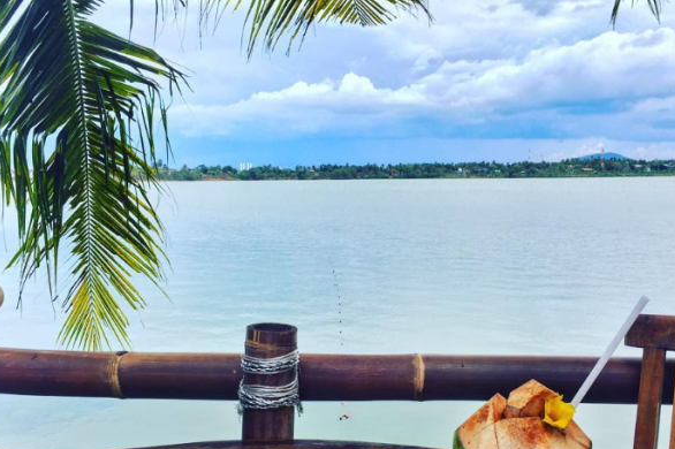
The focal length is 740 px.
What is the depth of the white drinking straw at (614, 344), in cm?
99.4
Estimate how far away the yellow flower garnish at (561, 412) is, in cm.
87.4
